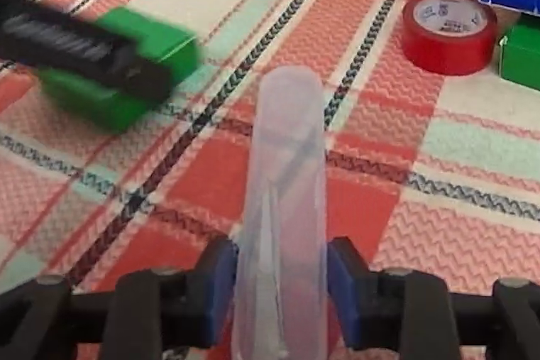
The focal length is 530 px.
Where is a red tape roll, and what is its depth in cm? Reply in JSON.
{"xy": [450, 32], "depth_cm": 22.7}
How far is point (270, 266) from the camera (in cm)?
13.0
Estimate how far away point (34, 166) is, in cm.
21.8
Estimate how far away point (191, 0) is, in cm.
31.5
